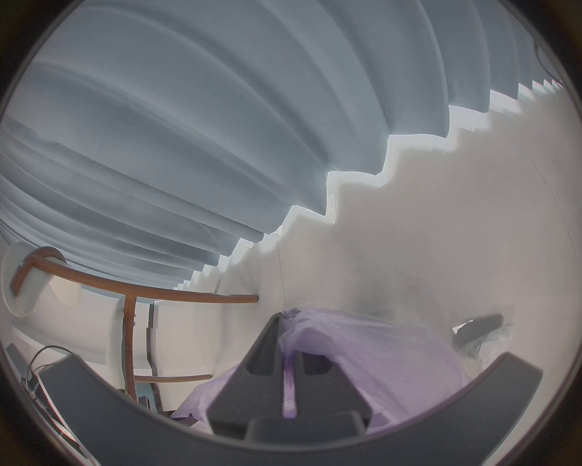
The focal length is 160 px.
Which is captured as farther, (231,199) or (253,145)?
(231,199)

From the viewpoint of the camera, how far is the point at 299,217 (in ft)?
1.616

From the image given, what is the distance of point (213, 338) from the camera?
0.622 meters

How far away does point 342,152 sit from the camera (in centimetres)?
34.5

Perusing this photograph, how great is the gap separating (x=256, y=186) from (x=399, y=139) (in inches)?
16.13

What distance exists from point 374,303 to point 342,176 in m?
0.340

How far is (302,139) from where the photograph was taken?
300 mm

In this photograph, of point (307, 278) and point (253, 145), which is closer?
point (253, 145)

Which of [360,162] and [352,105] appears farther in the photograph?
[360,162]

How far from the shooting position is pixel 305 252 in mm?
443

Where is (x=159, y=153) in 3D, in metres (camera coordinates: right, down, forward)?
(-0.255, -0.156, 0.230)

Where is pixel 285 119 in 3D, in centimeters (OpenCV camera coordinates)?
(-1.0, -21.9, 26.0)

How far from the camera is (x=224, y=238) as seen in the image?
1.923 feet

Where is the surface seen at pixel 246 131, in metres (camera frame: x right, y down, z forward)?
(-0.069, -0.161, 0.217)

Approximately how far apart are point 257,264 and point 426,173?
1.899ft

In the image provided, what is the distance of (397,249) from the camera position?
0.291 metres

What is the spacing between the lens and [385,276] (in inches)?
11.55

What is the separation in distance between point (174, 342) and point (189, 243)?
121.2 cm

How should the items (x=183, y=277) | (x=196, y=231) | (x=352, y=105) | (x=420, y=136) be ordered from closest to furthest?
(x=352, y=105), (x=420, y=136), (x=196, y=231), (x=183, y=277)

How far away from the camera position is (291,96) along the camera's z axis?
0.227m

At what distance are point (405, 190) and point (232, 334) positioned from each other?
2.475 ft

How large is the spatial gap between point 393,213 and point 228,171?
390 millimetres

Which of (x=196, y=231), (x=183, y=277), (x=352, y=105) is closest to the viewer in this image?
(x=352, y=105)
